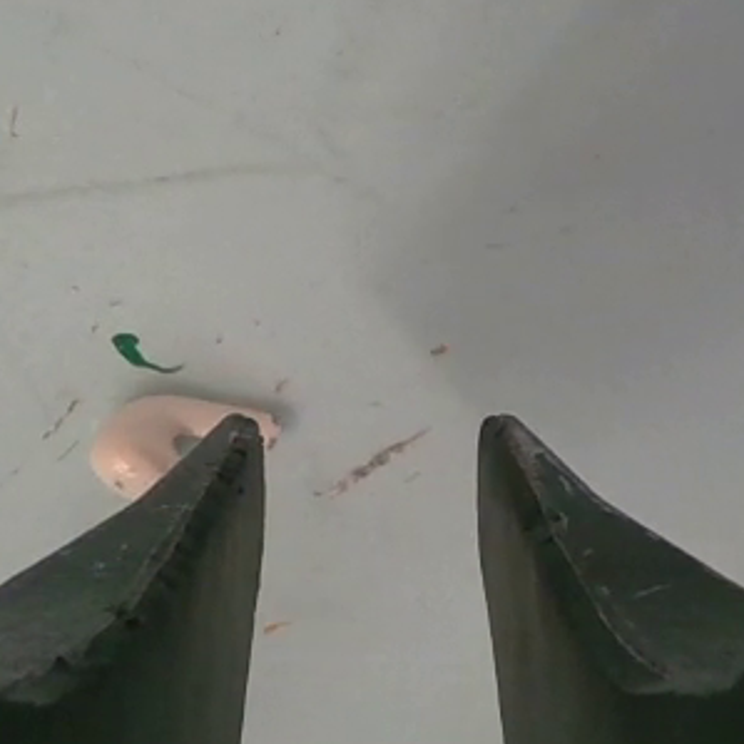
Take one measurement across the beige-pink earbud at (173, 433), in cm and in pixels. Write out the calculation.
Real span ≈ 2.7 cm
Endpoints: (94, 465), (244, 406)
Apparent span = √((244 - 94)² + (465 - 406)²) = 161 px
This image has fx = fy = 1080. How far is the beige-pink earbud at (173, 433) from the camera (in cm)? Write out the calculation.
Distance from the camera = focal length × real span / apparent span = 1080 × 2.7 / 161 = 18.1 cm
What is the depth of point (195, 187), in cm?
17.2
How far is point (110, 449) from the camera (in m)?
0.181
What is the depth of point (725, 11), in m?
0.171
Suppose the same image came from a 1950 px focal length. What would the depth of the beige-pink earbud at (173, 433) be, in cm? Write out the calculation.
Distance from the camera = focal length × real span / apparent span = 1950 × 2.7 / 161 = 32.7 cm
